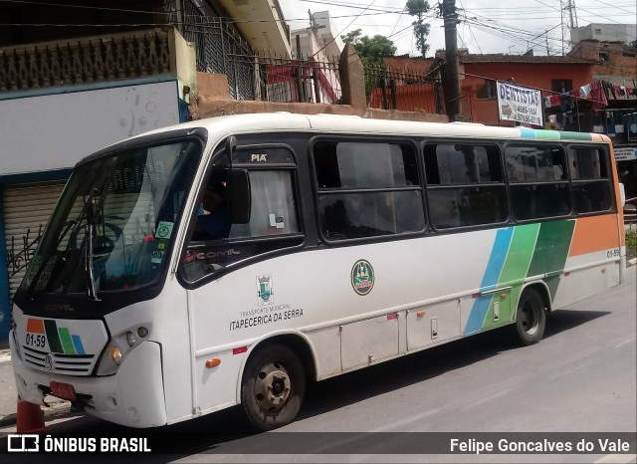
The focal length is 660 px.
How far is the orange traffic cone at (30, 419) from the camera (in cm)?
587.1
